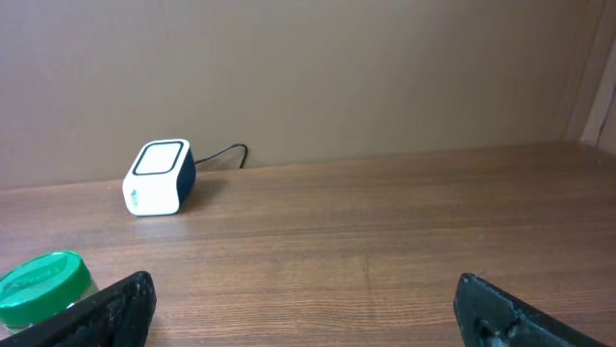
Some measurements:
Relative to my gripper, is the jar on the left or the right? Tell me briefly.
Left, judging by the image.

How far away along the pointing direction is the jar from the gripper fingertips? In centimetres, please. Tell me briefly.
Roughly 12.0 cm.

